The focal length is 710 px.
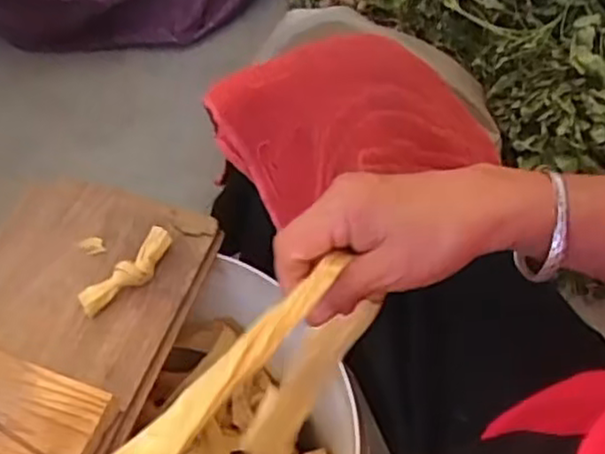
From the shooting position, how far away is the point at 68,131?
105.5 centimetres

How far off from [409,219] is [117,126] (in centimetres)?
80.1

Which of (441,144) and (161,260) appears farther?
(161,260)

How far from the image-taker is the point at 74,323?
512 mm

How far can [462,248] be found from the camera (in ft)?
1.192

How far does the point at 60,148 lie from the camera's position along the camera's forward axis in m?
1.056

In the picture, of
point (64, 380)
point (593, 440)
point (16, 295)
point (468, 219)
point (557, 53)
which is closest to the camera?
point (593, 440)

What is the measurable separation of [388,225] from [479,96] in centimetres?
57.4

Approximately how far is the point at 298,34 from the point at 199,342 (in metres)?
0.418

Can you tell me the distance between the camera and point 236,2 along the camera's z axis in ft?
3.923

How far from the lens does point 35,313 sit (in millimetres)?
517

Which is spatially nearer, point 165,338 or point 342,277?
point 342,277

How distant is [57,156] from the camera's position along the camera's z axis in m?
1.059

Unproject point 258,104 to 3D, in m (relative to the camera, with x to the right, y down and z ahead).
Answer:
(-0.030, -0.085, 0.484)

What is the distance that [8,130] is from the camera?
1044 mm

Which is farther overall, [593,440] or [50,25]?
[50,25]

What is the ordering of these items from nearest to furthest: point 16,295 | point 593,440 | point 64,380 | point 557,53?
1. point 593,440
2. point 64,380
3. point 16,295
4. point 557,53

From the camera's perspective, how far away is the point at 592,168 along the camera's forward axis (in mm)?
845

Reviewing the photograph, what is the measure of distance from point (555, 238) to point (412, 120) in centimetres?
13.7

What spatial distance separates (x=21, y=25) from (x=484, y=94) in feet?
2.326

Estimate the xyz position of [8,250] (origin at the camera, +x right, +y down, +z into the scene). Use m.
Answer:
(-0.225, 0.017, 0.557)

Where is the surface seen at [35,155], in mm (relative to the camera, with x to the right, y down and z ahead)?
(-392, -107, 1055)

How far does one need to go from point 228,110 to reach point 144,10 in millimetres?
742
